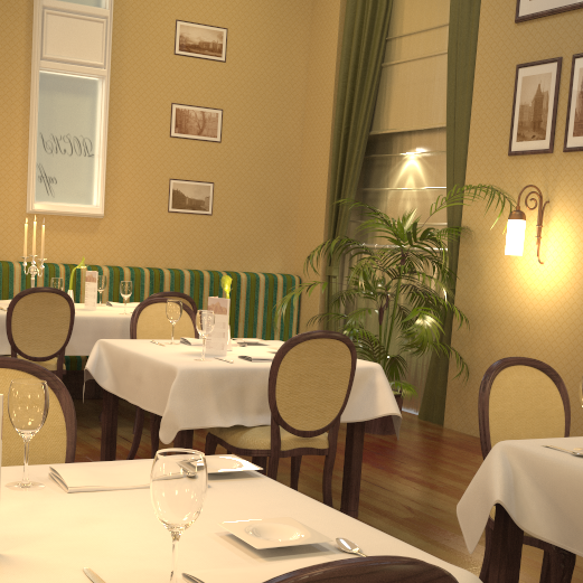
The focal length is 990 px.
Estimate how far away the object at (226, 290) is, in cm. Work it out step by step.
Edges: (226, 274), (226, 349)
Actual span ≈ 38.2 cm
Apparent span = 349 − 274 = 75 px
Depth = focal length × actual span ÷ apparent span = 990 × 38.2 ÷ 75 = 504.2 cm
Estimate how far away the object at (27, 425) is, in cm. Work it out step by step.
Edges: (27, 380), (27, 489)
Actual span ≈ 23.2 cm
Apparent span = 489 − 380 = 109 px
Depth = focal length × actual span ÷ apparent span = 990 × 23.2 ÷ 109 = 210.7 cm
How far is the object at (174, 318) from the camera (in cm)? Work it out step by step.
Edges: (174, 298), (170, 344)
Actual span ≈ 23.8 cm
Apparent span = √((174 − 170)² + (344 − 298)²) = 46 px
Depth = focal length × actual span ÷ apparent span = 990 × 23.8 ÷ 46 = 512.2 cm
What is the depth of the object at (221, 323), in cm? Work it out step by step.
Edges: (219, 296), (217, 357)
Actual span ≈ 29.3 cm
Apparent span = √((219 − 217)² + (357 − 296)²) = 61 px
Depth = focal length × actual span ÷ apparent span = 990 × 29.3 ÷ 61 = 475.5 cm
